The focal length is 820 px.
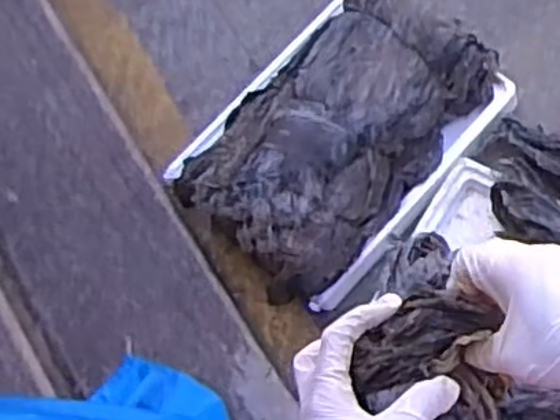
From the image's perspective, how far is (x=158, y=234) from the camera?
5.445ft

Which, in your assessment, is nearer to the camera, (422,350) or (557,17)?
(422,350)

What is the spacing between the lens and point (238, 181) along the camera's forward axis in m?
1.595

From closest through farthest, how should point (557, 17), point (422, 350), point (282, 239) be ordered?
point (422, 350)
point (282, 239)
point (557, 17)

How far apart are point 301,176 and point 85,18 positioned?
2.399ft

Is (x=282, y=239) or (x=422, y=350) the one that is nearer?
(x=422, y=350)

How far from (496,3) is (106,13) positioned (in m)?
0.858

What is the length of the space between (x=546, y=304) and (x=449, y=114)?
1.281 metres

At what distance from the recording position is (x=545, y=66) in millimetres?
1708

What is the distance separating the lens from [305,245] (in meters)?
1.587

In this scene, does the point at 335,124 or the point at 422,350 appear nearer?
the point at 422,350

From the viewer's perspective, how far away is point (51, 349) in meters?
1.602

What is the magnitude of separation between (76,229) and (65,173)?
118mm

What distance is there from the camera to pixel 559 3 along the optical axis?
5.711 ft

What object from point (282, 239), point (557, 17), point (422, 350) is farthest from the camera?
point (557, 17)

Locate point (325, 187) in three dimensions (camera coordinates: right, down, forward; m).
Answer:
(0.095, -0.041, 1.579)

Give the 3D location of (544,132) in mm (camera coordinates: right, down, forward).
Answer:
(538, -164, 1639)

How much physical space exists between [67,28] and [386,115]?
2.534 feet

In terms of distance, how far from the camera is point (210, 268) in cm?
164.8

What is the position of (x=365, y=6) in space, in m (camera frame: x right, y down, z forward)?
(0.181, -0.400, 1.694)

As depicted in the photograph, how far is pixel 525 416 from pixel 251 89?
2.813 ft

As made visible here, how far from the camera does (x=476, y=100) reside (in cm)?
165.9

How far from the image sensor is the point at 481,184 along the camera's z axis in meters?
1.623
